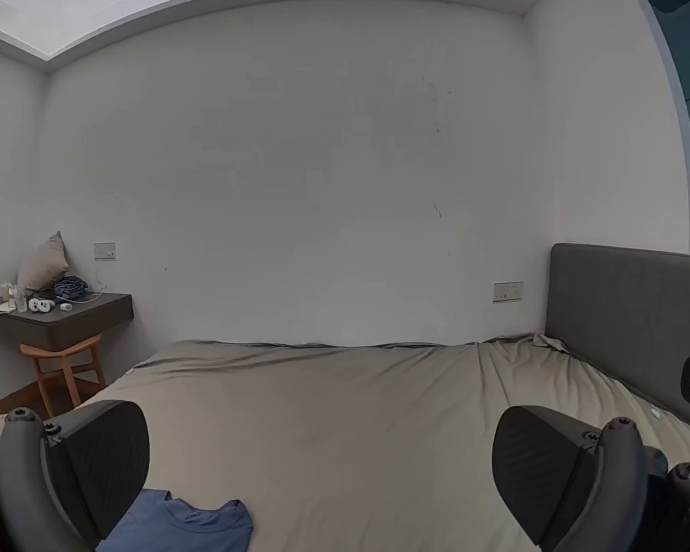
Query: What's the length of the vector from the spot at pixel (118, 149) to the bed located at (364, 432) in feet? Answer in JSON.
Result: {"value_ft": 6.1}
Query: The bed located at (364, 432) and the spot at pixel (118, 149): which is further from the camera? Answer in JSON.
Result: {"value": "spot at pixel (118, 149)"}
Query: which one is more distant the spot at pixel (382, 342) or the spot at pixel (425, 376)
Answer in JSON.
Result: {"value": "spot at pixel (382, 342)"}
Query: the depth at the spot at pixel (470, 121) in feet? Answer in JSON.
Result: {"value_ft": 4.4}
Query: What's the depth of the spot at pixel (524, 130) in this frame in feet? Answer in JSON.
Result: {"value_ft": 4.4}
Query: What depth does the camera see the spot at pixel (84, 287) at in feet? Answer in JSON.
Result: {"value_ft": 4.6}
Query: Camera distance of the spot at pixel (192, 79) in feet? Answer in JSON.
Result: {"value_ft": 4.2}
